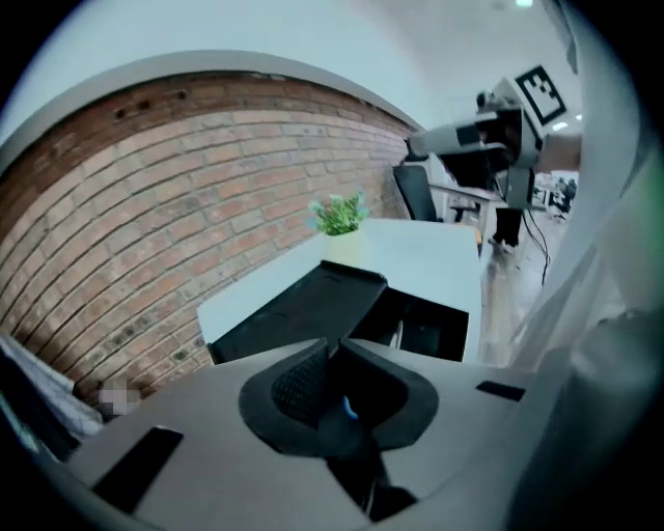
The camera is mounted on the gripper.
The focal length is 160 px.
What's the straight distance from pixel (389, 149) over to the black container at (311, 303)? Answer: 142.5 cm
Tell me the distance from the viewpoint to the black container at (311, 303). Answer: 22.6 cm
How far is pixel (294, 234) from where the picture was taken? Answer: 65.7 cm
